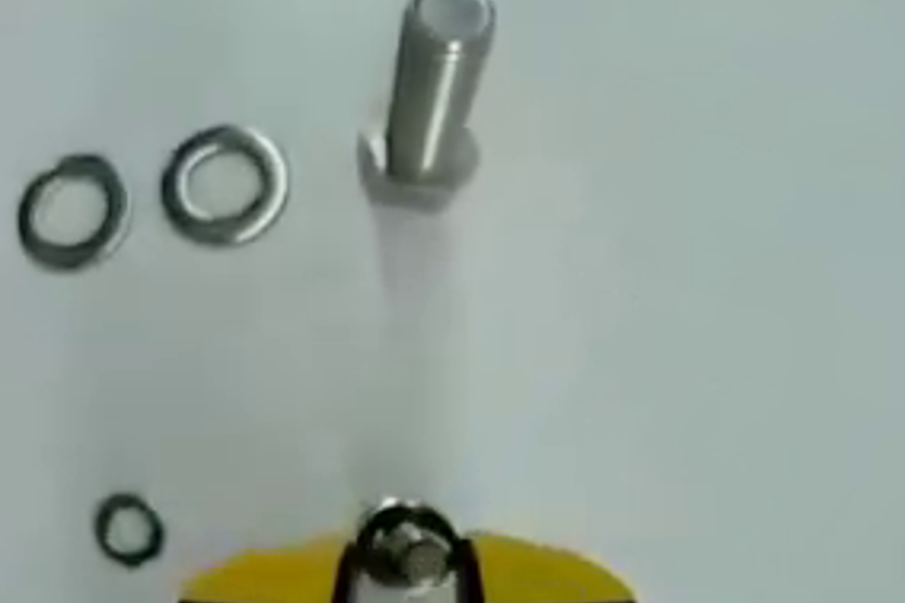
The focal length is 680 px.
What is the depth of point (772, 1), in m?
0.232
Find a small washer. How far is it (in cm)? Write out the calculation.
Location: (240, 141)
Opposite edges: (180, 231), (270, 141)
Span in the image = sqrt((270 - 180)^2 + (231 - 141)^2) = 127 px
Actual span: about 3.6 cm
Distance from the camera = focal length * actual span / span in the image = 680 * 3.6 / 127 = 19.3 cm
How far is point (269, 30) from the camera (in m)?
0.208
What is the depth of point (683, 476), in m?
0.163
